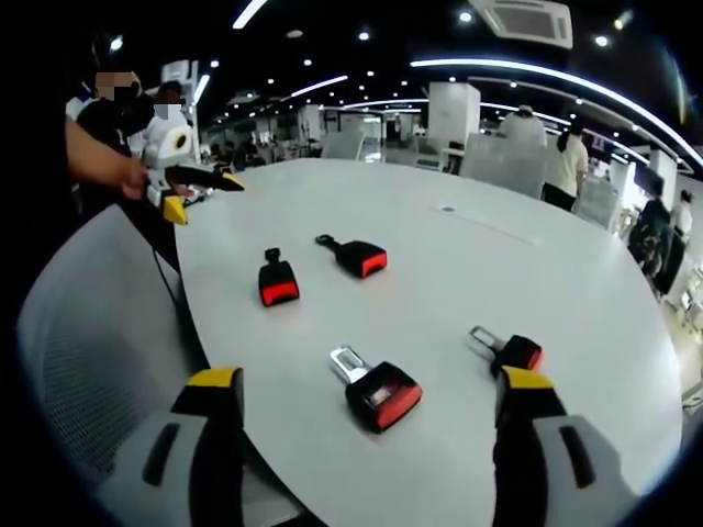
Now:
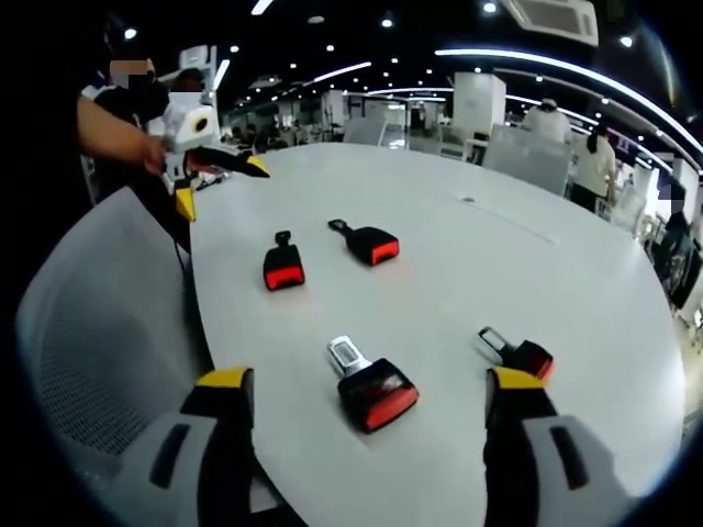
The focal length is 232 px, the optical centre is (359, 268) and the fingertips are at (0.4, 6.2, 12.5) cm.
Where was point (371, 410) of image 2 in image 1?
[382, 409]
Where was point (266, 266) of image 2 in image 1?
[261, 283]
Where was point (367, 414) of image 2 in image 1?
[378, 414]
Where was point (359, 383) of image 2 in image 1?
[366, 387]
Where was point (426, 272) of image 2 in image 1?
[414, 281]
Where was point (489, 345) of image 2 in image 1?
[481, 342]
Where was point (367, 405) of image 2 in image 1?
[377, 405]
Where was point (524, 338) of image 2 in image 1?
[513, 334]
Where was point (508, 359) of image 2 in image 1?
[500, 355]
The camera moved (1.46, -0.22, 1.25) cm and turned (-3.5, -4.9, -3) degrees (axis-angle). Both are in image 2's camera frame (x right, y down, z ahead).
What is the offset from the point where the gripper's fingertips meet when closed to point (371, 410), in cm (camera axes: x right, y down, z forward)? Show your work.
Same point in image 1: (382, 409)
Lens distortion: significant, but it mostly cancels in the depth
Without the rotation = (382, 409) rotated by (3.5, 4.9, 3) degrees = (394, 393)
Disparity in x = 394 - 371 = 23 px
Pixels from centre = 394 - 359 = 35 px
Depth = (focal length * move right - pixels from centre * move ahead) / disparity = (232 * 1.46 - 35 * 1.25) / 23 = (338.72 - 43.75) / 23 = 294.97 / 23 = 12.8 cm
Right of the camera ~ 0.8 cm
Down from the camera ~ 9.0 cm
Offset = (right, down, depth) - fingertips = (0.8, 9.0, 12.8) - (0.4, 6.2, 12.5) = (0.4, 2.8, 0.3) cm
Is that point where the fingertips would close? no
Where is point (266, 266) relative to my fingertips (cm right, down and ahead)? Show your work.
Same point in image 1: (261, 283)
Lens distortion: too large to triangulate
Depth ~ 27.2 cm
Right of the camera ~ -11.5 cm
Down from the camera ~ -0.3 cm
Offset = (right, down, depth) - fingertips = (-11.5, -0.3, 27.2) - (0.4, 6.2, 12.5) = (-11.9, -6.5, 14.7) cm
Is that point where the fingertips would close? no
